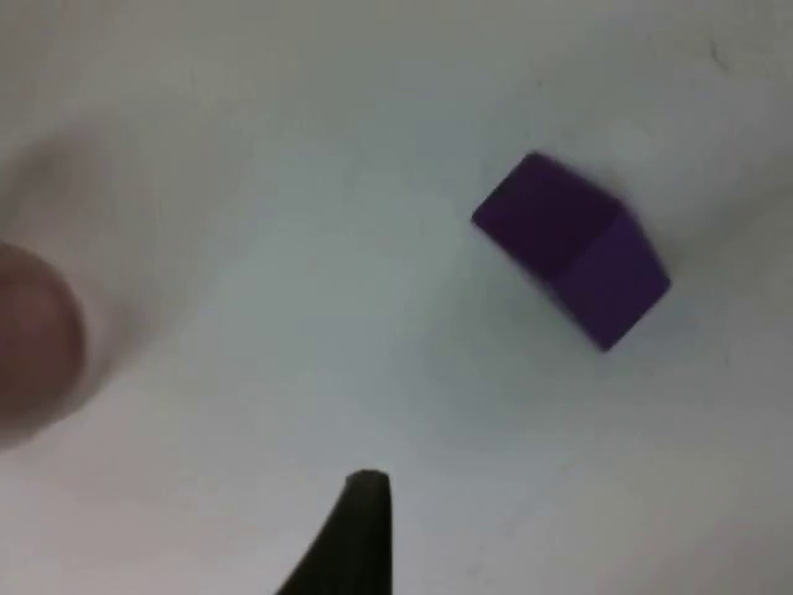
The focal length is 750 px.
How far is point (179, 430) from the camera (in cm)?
24.3
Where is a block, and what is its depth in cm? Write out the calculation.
Pixel: (563, 228)
Edges: (509, 175), (647, 311)
Span in pixels = sqrt((647 - 509)^2 + (311 - 175)^2) = 194 px
Real span ≈ 6.1 cm
Distance from the camera = focal length * real span / span in pixels = 750 * 6.1 / 194 = 23.6 cm
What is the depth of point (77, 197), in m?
0.251
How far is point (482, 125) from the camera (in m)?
0.244
